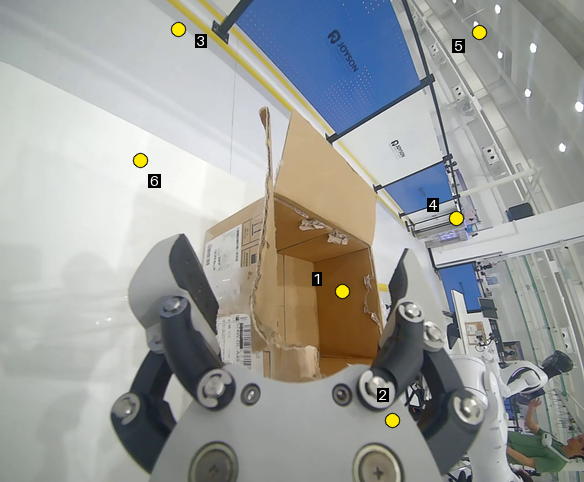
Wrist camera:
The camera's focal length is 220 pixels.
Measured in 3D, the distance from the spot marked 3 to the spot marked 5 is 22 feet.
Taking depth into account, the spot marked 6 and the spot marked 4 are 19 feet apart.
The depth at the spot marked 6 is 1 foot.
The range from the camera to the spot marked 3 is 4 feet.
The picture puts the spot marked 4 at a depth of 15 feet.
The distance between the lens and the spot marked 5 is 14 feet.
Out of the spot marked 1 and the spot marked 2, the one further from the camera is the spot marked 1.
